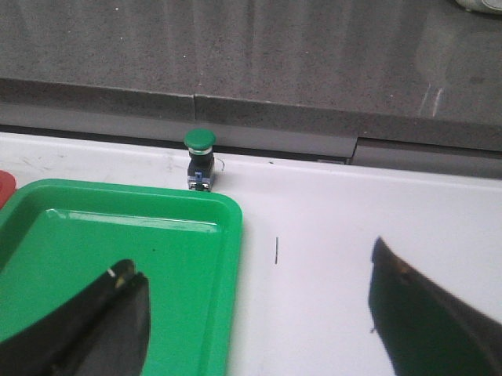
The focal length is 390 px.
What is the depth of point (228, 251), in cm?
40.4
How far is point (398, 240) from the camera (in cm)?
46.2
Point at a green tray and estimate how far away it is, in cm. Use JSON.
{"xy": [67, 230], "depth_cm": 44.3}
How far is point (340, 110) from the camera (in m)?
0.496
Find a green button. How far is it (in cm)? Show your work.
Location: (201, 139)
Opposite edges: (184, 139), (215, 139)
Size in the image = 215 - 184 = 31 px
Actual size ≈ 3.7 cm
Distance = focal length · actual size / size in the image = 390 · 3.7 / 31 = 46.5 cm
